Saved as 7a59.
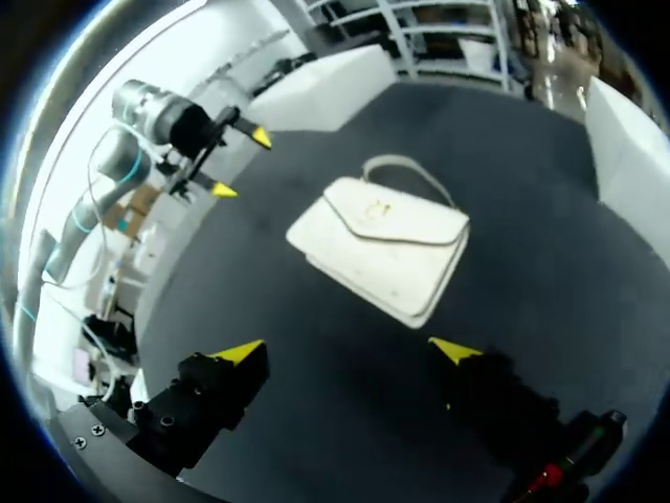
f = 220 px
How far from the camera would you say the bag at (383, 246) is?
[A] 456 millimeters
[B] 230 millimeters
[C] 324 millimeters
[B]
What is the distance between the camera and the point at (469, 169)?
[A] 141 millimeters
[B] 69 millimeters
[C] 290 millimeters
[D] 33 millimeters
[C]
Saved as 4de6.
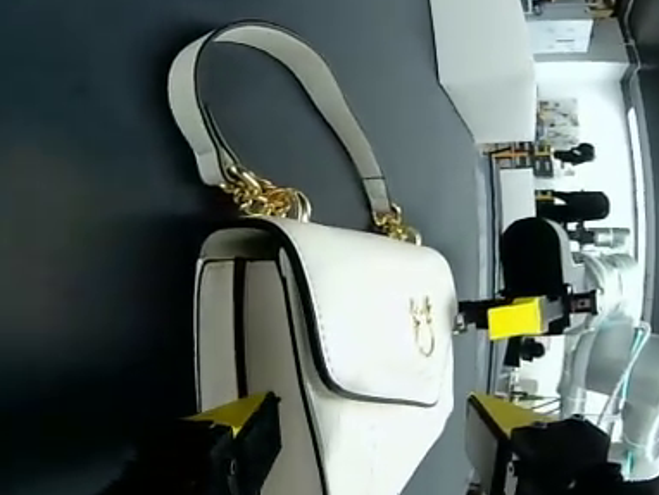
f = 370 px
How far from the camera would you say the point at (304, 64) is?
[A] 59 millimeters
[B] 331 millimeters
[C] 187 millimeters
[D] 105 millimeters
[C]
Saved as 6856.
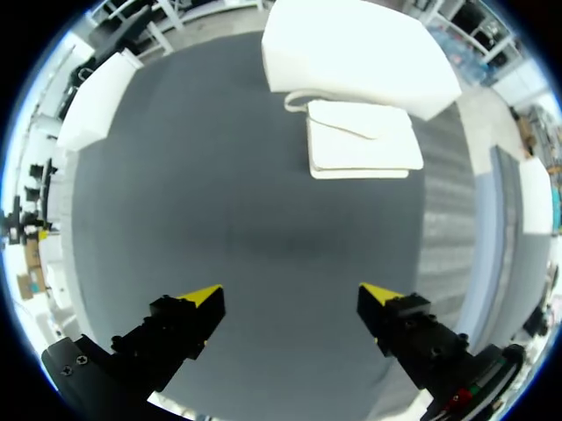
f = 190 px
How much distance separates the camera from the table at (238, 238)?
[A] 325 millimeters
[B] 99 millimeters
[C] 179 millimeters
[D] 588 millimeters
[A]
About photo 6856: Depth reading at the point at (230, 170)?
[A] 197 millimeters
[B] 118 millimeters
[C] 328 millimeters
[C]
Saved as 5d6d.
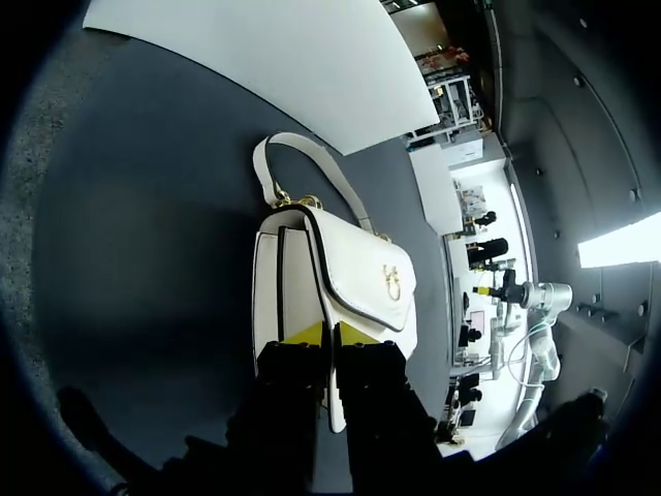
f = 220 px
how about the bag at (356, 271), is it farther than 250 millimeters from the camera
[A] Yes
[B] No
[B]
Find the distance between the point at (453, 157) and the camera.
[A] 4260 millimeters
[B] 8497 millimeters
[A]
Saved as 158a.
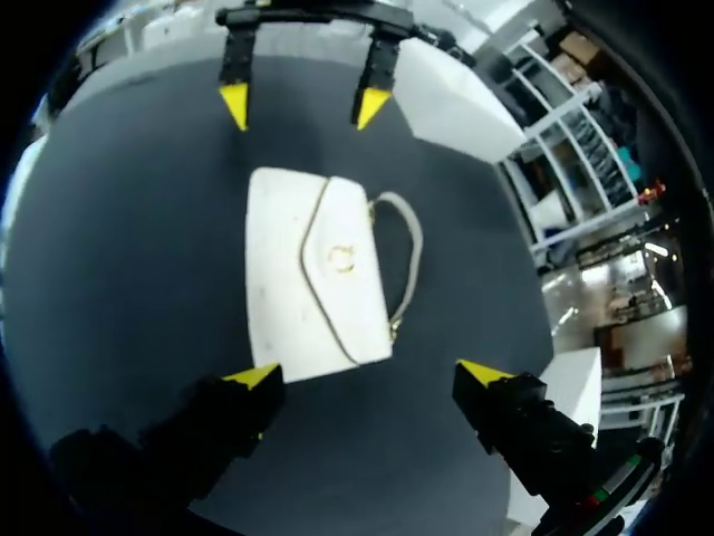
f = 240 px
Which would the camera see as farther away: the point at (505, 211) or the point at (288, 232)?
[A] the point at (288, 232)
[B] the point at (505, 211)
[B]
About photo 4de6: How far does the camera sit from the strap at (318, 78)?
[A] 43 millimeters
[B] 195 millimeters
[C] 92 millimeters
[B]
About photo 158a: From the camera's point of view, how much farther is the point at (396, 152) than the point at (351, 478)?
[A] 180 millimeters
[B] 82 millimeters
[A]
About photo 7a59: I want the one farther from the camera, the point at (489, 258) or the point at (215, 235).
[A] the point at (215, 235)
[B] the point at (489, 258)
[A]
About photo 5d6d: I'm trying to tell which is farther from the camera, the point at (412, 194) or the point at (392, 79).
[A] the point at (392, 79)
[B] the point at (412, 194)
[B]
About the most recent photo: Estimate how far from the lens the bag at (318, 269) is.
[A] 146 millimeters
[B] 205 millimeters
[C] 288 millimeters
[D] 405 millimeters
[B]
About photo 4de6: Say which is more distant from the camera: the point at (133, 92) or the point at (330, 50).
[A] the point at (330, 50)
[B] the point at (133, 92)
[A]
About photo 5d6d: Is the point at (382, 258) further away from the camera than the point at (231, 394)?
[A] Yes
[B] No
[A]
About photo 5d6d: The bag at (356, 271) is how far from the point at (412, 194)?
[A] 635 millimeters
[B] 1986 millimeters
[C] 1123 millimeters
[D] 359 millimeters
[A]
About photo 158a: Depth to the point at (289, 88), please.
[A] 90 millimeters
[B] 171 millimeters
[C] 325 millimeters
[C]
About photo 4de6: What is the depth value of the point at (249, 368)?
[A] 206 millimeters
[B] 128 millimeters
[B]
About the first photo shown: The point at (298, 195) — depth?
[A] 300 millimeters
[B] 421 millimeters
[B]
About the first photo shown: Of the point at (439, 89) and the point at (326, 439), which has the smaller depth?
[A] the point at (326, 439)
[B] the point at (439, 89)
[A]
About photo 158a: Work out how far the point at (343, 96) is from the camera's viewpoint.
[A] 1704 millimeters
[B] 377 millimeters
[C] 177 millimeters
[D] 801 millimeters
[B]
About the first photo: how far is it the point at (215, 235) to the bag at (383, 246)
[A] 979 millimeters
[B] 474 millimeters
[B]
